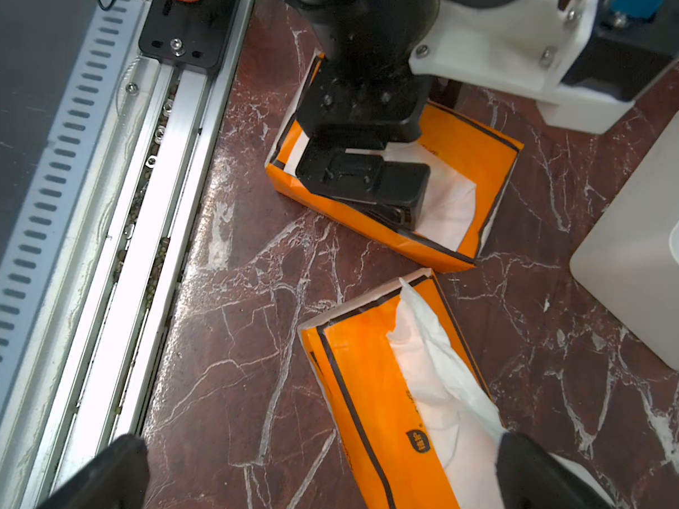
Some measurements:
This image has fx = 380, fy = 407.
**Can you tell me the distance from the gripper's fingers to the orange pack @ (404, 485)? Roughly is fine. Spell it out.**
Fifteen centimetres.

